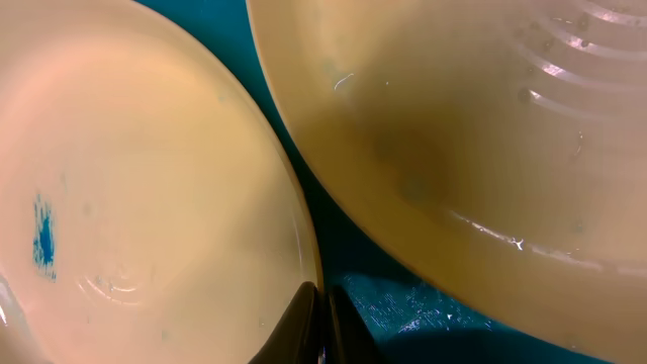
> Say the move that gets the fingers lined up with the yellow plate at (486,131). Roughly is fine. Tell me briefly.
Approximately 5 cm to the right and 5 cm up.
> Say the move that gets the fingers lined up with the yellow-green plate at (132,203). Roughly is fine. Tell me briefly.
Approximately 7 cm to the left and 1 cm up.
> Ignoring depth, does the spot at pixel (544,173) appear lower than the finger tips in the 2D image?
No.
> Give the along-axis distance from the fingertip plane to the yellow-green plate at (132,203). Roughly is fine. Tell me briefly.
The yellow-green plate at (132,203) is 4 cm ahead.
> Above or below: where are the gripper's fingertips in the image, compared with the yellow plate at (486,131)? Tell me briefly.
The gripper's fingertips appear below the yellow plate at (486,131) in the image.
